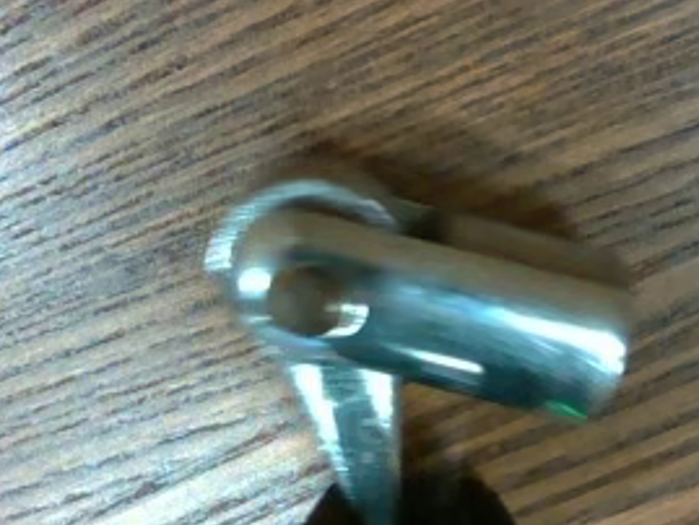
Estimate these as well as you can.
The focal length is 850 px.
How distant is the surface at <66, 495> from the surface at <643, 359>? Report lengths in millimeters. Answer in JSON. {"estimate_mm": 67}
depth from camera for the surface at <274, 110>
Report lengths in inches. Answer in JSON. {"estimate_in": 3.2}
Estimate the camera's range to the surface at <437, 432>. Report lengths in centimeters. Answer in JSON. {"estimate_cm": 9.3}
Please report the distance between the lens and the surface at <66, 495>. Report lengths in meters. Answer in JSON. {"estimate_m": 0.101}
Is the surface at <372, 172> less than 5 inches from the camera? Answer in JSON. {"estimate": true}
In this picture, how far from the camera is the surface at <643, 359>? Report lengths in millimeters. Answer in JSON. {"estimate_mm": 87}
